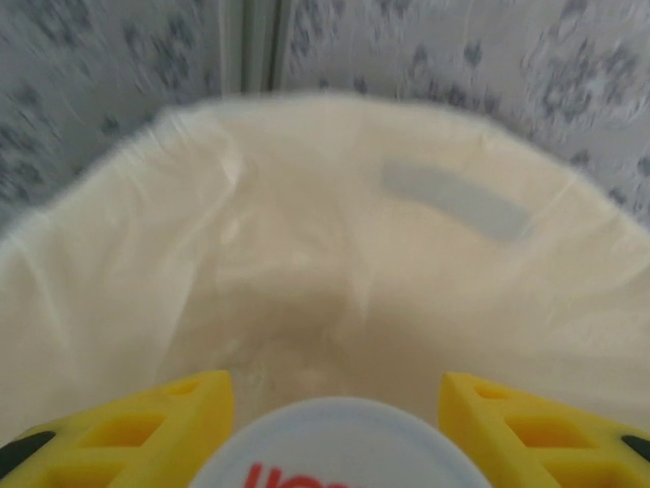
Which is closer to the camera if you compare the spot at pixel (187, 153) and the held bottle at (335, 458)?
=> the held bottle at (335, 458)
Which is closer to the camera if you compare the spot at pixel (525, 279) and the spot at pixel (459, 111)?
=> the spot at pixel (525, 279)
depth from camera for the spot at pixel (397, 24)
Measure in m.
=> roughly 0.241 metres
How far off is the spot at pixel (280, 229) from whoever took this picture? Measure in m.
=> roughly 0.213 metres
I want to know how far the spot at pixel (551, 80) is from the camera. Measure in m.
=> roughly 0.216 metres
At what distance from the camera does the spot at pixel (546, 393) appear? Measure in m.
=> roughly 0.214 metres
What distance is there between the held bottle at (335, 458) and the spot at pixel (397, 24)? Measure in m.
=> roughly 0.249 metres
